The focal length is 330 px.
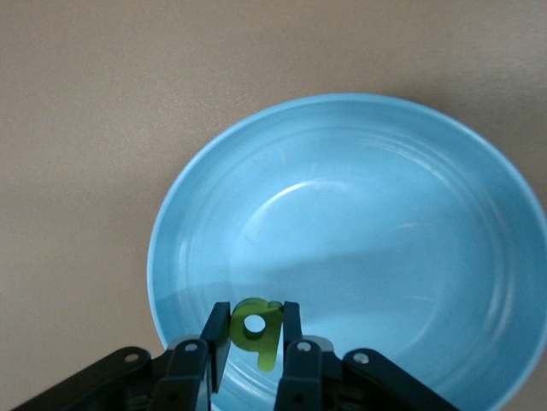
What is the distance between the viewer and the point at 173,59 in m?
0.174

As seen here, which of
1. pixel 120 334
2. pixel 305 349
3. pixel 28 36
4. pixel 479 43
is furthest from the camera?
pixel 120 334

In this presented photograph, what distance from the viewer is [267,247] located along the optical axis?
7.33 inches

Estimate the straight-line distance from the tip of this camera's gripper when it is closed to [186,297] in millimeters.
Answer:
50

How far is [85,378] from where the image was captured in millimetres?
99

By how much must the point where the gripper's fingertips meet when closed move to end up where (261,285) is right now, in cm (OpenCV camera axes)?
(0.2, -1.8, 2.7)

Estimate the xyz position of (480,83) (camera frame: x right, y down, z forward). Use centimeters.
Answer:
(9.9, -6.1, 15.8)

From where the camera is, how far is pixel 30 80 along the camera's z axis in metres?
0.186

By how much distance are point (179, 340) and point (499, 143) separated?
6.83 inches

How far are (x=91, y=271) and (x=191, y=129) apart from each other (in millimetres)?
114

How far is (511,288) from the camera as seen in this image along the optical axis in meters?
0.164

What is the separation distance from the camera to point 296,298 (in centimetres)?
19.1

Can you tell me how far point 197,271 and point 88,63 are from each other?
0.129 meters

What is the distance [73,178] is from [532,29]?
251mm

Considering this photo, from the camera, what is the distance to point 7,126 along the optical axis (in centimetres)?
19.5

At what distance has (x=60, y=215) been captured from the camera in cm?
20.4

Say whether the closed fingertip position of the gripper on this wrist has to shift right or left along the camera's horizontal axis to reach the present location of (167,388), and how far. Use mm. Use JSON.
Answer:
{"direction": "left", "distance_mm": 19}

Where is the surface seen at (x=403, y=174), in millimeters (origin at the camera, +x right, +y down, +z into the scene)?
(64, -18, 166)

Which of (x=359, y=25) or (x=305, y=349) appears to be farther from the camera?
(x=359, y=25)

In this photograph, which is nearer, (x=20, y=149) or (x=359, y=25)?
(x=359, y=25)

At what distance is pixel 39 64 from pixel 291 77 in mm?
141

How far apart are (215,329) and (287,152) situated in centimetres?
9.1

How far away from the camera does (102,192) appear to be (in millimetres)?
197

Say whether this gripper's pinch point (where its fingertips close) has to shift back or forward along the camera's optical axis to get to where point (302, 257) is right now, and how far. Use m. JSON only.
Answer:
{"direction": "forward", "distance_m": 0.021}

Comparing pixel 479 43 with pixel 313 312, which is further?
pixel 313 312

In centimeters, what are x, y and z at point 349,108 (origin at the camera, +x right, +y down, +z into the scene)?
(3.3, -4.5, 14.8)

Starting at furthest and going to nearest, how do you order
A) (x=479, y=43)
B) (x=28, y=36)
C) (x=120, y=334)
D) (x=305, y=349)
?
(x=120, y=334)
(x=28, y=36)
(x=479, y=43)
(x=305, y=349)
